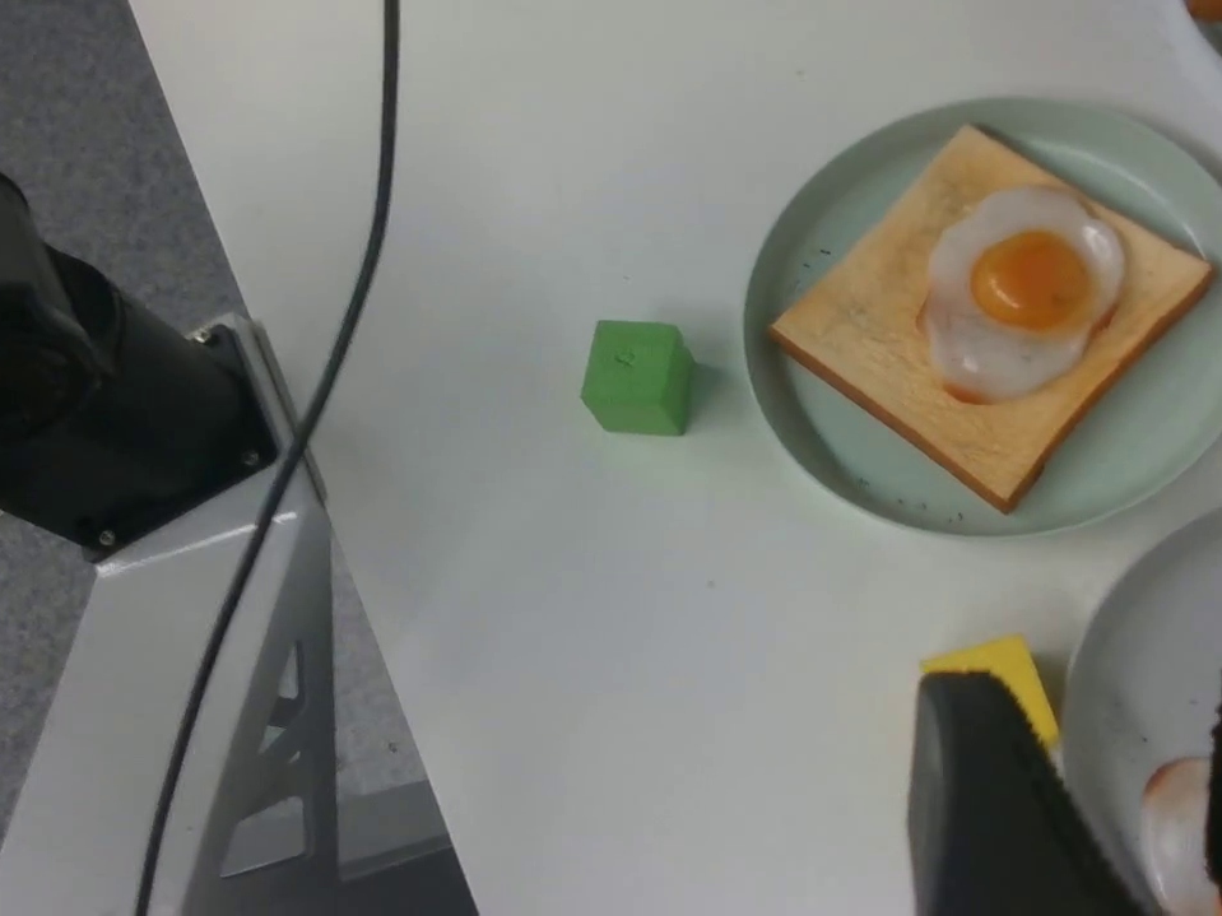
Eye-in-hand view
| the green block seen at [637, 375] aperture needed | 4.5 centimeters |
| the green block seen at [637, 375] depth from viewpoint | 44.9 centimeters |
